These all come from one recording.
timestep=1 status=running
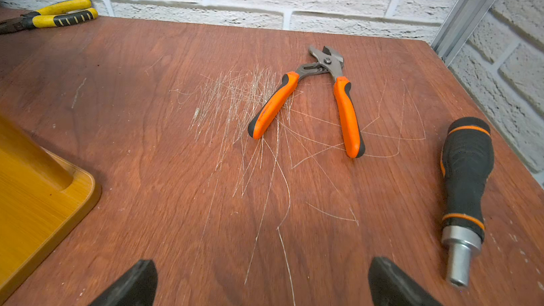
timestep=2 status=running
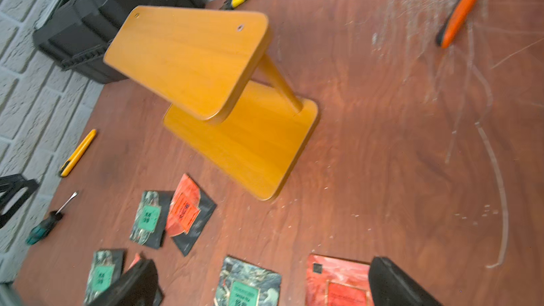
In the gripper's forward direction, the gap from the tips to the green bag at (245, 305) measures 0.088 meters.
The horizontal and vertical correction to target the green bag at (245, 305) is 0.021 meters to the left and 0.177 meters down.
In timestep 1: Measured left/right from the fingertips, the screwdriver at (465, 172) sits 0.173 meters to the right.
